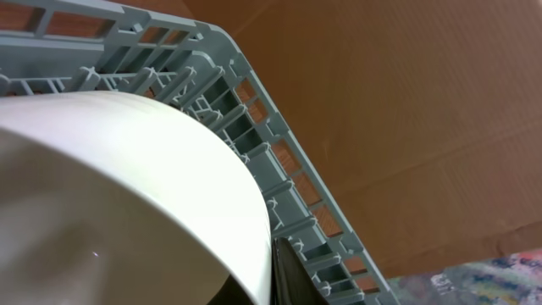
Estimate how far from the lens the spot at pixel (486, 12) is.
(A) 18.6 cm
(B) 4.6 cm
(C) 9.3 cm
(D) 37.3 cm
D
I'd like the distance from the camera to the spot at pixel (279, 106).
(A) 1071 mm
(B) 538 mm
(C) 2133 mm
B
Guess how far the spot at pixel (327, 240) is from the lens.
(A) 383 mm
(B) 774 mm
A
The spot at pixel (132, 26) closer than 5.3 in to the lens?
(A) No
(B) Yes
A
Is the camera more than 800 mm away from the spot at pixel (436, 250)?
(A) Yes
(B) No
B
